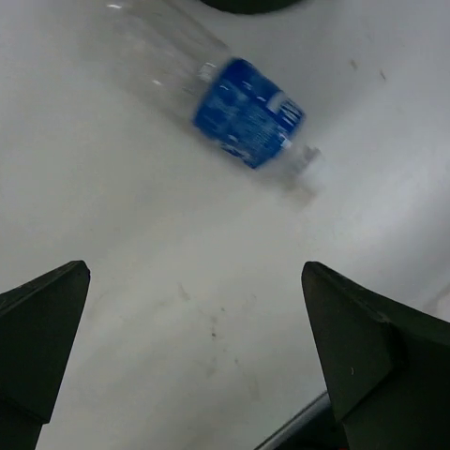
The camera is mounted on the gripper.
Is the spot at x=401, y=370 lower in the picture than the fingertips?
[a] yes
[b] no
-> [a]
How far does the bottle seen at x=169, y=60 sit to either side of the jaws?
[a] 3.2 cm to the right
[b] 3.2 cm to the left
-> [b]
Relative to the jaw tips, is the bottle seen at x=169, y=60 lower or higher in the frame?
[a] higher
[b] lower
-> [a]
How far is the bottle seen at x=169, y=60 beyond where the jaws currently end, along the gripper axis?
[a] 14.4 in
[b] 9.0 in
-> [b]
